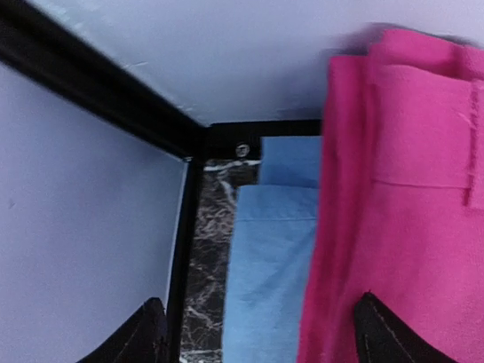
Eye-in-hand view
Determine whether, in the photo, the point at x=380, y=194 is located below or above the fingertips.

In the photo, the point at x=380, y=194 is above the fingertips.

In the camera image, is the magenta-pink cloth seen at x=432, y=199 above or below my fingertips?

In the camera image, the magenta-pink cloth seen at x=432, y=199 is above the fingertips.

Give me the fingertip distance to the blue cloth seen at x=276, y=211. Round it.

7 centimeters.

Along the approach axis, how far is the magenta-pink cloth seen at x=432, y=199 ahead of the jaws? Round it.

Something like 1 centimeter.

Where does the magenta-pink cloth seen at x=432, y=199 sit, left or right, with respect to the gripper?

I'd say right.

